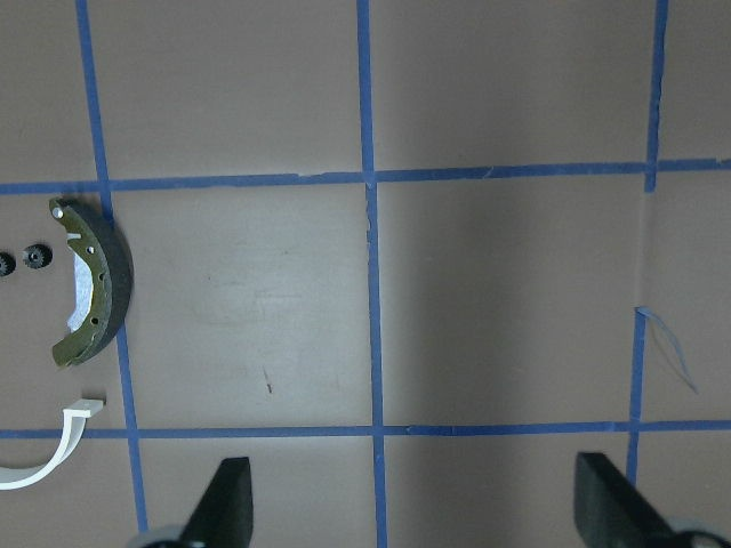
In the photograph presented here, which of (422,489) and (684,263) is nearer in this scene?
(684,263)

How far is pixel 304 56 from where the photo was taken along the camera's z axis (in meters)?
0.450

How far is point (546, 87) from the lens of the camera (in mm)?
447

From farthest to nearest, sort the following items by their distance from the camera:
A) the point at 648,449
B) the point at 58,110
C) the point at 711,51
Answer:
the point at 648,449, the point at 58,110, the point at 711,51

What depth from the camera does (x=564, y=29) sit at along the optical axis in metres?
0.438

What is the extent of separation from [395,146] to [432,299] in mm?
141

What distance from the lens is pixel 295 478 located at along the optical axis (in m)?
0.524

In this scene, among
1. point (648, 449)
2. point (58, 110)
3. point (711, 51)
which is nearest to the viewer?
point (711, 51)

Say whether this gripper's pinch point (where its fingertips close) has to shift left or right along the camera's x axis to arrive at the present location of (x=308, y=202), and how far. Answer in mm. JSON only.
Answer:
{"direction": "left", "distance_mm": 66}

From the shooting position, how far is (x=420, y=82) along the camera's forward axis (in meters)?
0.451

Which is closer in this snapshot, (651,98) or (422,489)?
(651,98)

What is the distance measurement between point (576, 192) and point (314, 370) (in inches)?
11.29

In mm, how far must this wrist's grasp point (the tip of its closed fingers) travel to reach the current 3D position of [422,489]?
393

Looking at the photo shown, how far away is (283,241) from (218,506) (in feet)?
1.229

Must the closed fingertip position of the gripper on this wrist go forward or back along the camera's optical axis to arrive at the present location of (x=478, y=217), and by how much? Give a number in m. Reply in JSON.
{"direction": "forward", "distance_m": 0.310}

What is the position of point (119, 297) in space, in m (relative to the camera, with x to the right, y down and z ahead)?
(-0.227, 0.019, 0.482)

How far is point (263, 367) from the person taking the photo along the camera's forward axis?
1.655 feet

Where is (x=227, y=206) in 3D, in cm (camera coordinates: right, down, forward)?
(-12.7, -6.3, 47.7)

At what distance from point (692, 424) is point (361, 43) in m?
0.460

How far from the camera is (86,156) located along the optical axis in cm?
47.4

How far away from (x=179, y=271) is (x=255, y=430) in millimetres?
171

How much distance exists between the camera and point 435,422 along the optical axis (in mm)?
508

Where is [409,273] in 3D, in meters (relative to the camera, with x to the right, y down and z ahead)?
(0.037, -0.002, 0.482)

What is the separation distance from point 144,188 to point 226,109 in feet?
0.342

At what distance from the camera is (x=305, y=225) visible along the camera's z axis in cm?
47.8

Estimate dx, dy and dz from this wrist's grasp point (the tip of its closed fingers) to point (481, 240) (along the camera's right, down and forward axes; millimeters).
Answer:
(88, -90, 313)
